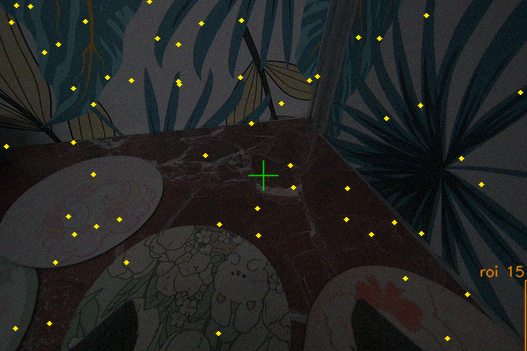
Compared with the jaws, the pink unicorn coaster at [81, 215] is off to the left.
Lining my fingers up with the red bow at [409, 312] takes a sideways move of 145 mm right.
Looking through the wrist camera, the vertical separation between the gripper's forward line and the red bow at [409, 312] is 88 mm down.
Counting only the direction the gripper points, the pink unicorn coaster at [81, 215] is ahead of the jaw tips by 156 mm.
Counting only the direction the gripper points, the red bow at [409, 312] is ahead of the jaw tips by 62 mm.
